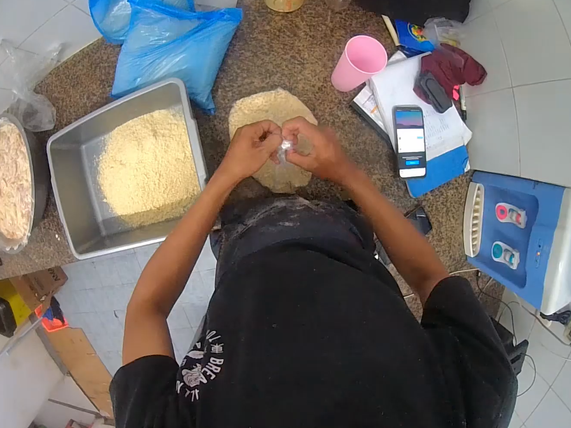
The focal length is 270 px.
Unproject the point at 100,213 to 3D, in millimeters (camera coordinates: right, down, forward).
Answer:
(-490, -6, 580)

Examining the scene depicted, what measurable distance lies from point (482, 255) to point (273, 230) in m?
0.630

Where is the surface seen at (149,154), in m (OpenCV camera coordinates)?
(-0.301, -0.135, 0.526)

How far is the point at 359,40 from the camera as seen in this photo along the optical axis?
380mm

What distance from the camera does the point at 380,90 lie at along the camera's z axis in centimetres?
52.0

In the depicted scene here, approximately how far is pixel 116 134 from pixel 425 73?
75.1 cm

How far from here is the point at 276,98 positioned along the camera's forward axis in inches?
19.87

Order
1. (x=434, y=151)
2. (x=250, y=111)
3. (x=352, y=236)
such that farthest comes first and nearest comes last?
1. (x=434, y=151)
2. (x=250, y=111)
3. (x=352, y=236)

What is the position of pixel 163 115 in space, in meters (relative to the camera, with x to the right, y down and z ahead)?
(-0.277, -0.231, 0.538)

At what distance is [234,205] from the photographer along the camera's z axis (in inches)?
22.90

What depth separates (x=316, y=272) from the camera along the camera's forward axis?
0.325 meters

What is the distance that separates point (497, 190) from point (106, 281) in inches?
82.66

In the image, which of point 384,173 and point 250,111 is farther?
point 384,173

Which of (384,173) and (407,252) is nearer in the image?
(407,252)

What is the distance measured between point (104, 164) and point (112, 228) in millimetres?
170

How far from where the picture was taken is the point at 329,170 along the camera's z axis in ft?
1.461

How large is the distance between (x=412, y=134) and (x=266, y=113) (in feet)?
1.124

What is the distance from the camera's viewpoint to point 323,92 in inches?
22.04

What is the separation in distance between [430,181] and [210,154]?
1.790ft

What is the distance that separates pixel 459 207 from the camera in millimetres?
638

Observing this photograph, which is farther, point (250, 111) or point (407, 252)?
point (250, 111)

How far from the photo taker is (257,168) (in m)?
0.435

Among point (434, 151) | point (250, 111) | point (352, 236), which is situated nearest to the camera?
point (352, 236)
